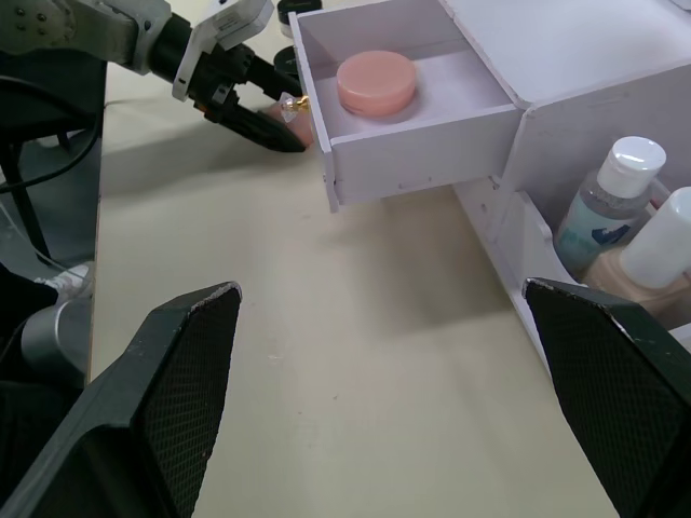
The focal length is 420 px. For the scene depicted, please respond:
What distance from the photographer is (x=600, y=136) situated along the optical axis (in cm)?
22.9

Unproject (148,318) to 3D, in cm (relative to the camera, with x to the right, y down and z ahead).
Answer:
(-3.4, 1.1, 7.3)

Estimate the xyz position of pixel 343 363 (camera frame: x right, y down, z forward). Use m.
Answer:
(-0.003, 0.068, 0.267)

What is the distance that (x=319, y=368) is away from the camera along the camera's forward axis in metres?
0.266

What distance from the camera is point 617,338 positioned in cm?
7.0

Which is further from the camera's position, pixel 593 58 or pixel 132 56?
pixel 132 56

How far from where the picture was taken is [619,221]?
0.692 feet

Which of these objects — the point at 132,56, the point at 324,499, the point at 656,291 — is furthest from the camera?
the point at 132,56

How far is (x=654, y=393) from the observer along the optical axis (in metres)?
0.062

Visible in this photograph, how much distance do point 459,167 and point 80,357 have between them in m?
0.387

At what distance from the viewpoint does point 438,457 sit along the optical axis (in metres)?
0.233

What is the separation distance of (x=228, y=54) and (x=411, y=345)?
0.261m

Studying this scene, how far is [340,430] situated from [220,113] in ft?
0.848

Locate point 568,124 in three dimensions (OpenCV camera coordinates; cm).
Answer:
(11.3, -6.7, 21.7)

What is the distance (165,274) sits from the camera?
31.5 centimetres

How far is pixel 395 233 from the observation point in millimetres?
321

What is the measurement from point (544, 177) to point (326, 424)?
192 millimetres

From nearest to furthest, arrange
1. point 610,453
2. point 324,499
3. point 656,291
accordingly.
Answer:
point 610,453, point 656,291, point 324,499

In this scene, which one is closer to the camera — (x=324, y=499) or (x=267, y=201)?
(x=324, y=499)

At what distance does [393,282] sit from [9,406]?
0.302 metres

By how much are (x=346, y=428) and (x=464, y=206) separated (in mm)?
179

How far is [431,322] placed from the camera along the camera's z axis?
27.9cm

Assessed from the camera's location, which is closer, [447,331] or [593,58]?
[593,58]
